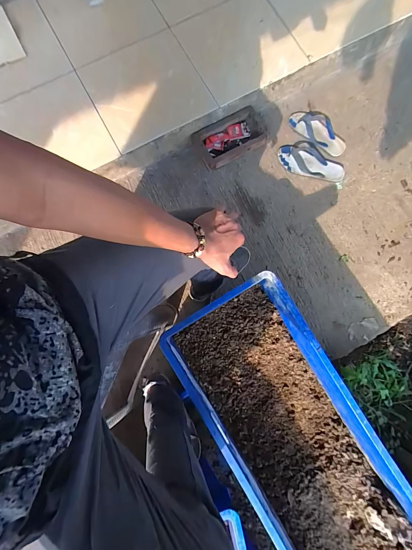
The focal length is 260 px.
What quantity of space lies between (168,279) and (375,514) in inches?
32.72

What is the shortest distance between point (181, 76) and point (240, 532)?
4.855 feet

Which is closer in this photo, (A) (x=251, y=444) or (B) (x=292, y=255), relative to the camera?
(A) (x=251, y=444)

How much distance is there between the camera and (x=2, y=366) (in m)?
0.295

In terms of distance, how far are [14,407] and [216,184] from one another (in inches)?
36.65

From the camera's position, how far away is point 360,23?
3.507 feet

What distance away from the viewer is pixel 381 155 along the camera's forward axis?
1.087 meters

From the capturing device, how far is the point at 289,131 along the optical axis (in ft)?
3.538

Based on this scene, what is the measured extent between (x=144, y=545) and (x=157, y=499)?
53mm

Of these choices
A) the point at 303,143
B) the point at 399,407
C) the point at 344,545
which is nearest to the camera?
the point at 344,545

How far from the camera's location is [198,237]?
0.407 m

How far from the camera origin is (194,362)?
72.4cm

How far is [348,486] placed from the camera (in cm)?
70.9

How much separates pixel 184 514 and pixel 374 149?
53.55 inches

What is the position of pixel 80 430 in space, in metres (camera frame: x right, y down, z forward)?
(-0.173, 0.213, 0.354)

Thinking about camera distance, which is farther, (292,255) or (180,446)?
(292,255)

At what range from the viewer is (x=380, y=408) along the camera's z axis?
0.894 m

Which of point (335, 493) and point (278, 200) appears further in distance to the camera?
point (278, 200)

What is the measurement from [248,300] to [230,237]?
33.5 cm

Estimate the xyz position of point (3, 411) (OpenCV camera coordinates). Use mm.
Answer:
(-237, 160, 302)

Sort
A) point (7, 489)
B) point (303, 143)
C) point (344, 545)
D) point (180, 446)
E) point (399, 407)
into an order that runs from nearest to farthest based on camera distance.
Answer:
1. point (7, 489)
2. point (180, 446)
3. point (344, 545)
4. point (399, 407)
5. point (303, 143)

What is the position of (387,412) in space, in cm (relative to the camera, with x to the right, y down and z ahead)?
(63.2, 47.8, 89.8)

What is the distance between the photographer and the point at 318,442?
0.742 meters
